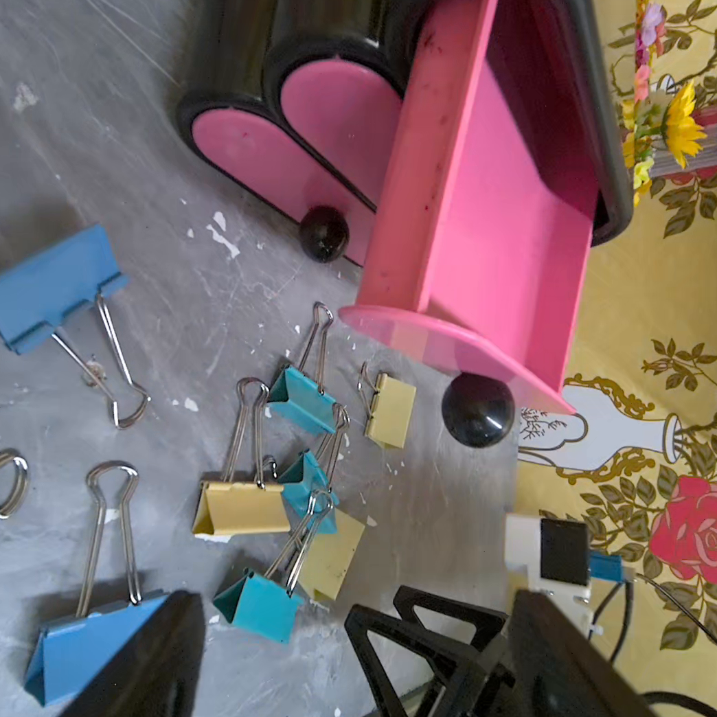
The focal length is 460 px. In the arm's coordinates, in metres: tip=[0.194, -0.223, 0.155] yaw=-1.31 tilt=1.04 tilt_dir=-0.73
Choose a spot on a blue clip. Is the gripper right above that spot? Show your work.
Blue clip: at (94, 642)
Spot straight below the gripper: (40, 502)
Error right in the picture ≈ 0.014 m
Error up in the picture ≈ -0.052 m
Picture right, in the arm's axes = (cos(yaw), sin(yaw)) = (cos(-1.31), sin(-1.31)) = (0.258, -0.966)
Picture up, in the arm's axes = (-sin(yaw), cos(yaw)) = (0.966, 0.258)
Move = error right × picture right + error up × picture up = 0.014 × (0.258, -0.966) + (-0.052) × (0.966, 0.258) = (-0.047, -0.027) m
Goal = tip + move = (0.194, -0.223) + (-0.047, -0.027) = (0.147, -0.250) m
Distance to move = √((-0.047)² + (-0.027)²) = 0.054 m
Lined up (within 0.02 m)? 0.054 ≥ 0.02, so no
